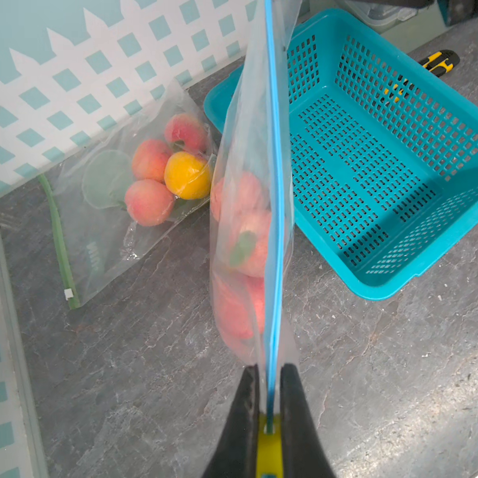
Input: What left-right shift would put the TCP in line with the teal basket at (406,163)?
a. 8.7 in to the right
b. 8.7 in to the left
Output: a
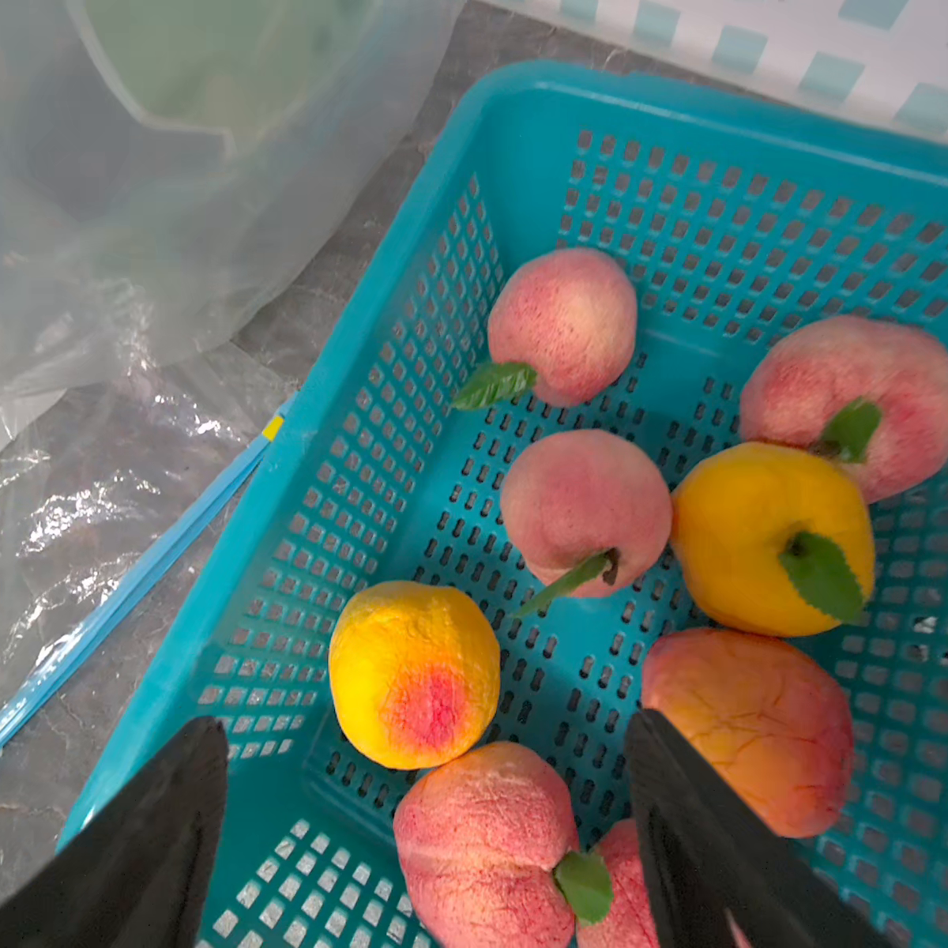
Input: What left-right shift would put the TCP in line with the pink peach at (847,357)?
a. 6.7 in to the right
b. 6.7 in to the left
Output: a
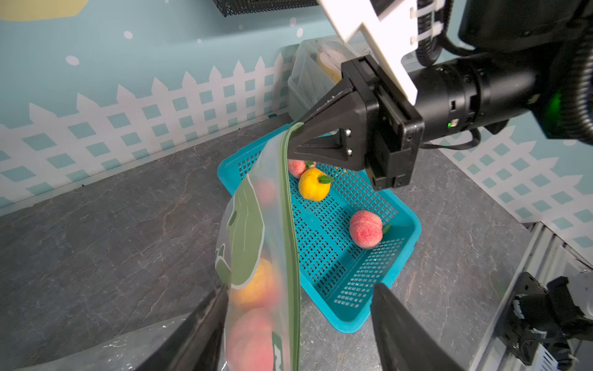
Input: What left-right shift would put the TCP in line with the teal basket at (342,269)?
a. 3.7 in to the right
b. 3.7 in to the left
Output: a
